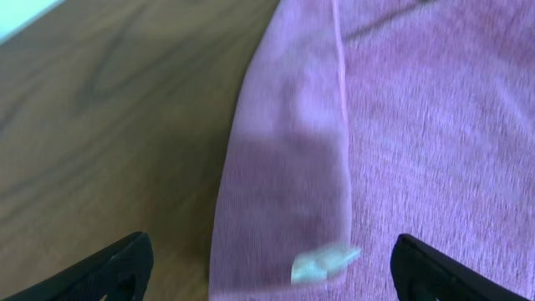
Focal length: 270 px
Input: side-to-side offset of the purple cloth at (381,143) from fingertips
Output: 3.1 inches to the right
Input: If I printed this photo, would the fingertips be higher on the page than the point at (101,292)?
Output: yes
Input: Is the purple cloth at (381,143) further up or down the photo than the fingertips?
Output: up
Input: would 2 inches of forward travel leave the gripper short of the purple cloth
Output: yes
